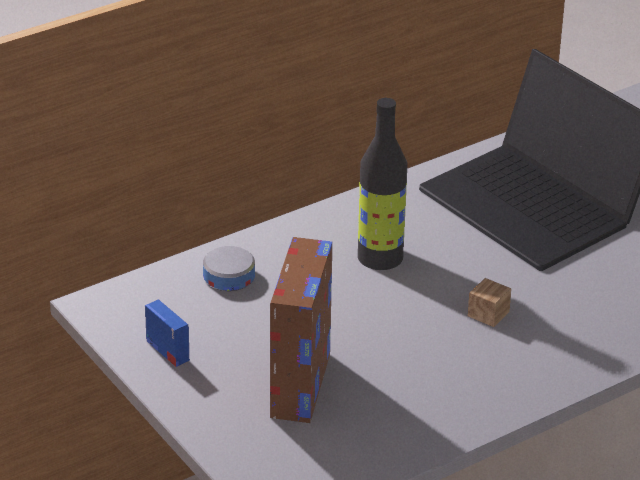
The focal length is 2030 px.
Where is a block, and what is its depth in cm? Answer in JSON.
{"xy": [489, 302], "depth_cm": 319.5}
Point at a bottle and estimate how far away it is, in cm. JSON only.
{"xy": [382, 195], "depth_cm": 324.7}
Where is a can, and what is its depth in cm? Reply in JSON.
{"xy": [229, 268], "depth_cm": 327.5}
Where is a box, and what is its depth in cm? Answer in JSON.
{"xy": [300, 329], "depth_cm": 292.1}
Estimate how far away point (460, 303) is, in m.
3.27
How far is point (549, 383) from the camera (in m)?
3.11
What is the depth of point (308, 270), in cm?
296.8
